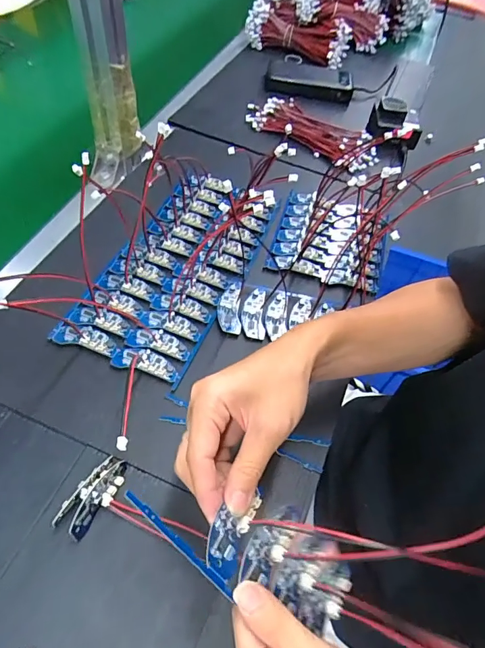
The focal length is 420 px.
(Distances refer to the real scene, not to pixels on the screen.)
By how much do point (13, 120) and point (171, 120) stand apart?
33.3 cm

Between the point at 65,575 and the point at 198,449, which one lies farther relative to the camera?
the point at 65,575

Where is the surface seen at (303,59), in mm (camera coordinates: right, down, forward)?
(116, -498, 822)

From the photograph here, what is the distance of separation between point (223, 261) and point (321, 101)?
439 mm

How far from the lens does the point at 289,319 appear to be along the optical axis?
0.46 m

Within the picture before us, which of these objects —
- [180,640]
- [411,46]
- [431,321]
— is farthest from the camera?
[411,46]

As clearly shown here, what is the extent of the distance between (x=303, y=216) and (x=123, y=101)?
0.26 m

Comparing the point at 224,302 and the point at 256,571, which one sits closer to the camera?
the point at 256,571

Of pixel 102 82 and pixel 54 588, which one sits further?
pixel 102 82

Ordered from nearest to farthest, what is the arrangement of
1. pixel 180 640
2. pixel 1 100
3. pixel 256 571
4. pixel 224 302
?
pixel 256 571
pixel 180 640
pixel 224 302
pixel 1 100

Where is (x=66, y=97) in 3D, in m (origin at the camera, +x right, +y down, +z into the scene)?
(-0.324, -0.413, 0.793)

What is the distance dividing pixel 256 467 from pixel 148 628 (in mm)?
151

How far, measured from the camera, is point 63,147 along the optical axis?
0.86m

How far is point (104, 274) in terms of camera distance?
474mm

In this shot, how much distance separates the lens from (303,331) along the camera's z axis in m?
0.31

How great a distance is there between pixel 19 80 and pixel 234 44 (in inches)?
15.97

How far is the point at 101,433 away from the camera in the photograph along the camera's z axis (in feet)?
1.19

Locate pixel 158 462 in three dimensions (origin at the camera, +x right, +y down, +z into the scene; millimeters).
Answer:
(-73, 121, 357)

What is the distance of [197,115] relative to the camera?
695mm

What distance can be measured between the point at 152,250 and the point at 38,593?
0.35 metres

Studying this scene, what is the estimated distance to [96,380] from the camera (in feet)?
1.31

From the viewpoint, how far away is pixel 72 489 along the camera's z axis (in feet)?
1.10

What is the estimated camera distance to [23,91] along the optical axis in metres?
0.76
